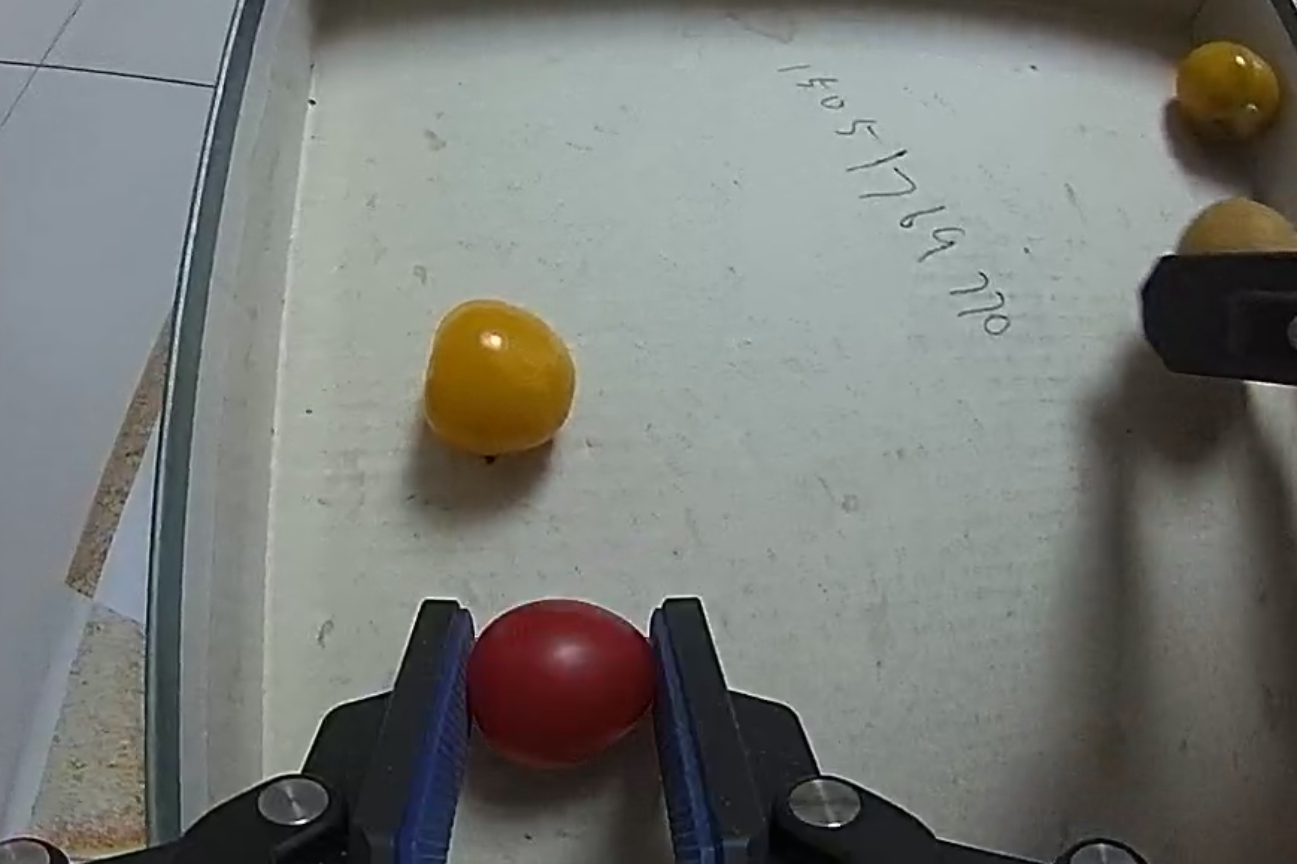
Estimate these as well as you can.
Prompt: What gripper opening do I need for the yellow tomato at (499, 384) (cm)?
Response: ~2.1 centimetres

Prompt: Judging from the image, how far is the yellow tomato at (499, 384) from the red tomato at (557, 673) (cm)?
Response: ~3.9 centimetres

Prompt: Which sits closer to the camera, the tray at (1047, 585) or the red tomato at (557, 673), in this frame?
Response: the red tomato

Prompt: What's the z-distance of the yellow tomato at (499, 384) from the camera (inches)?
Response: ~4.9 inches

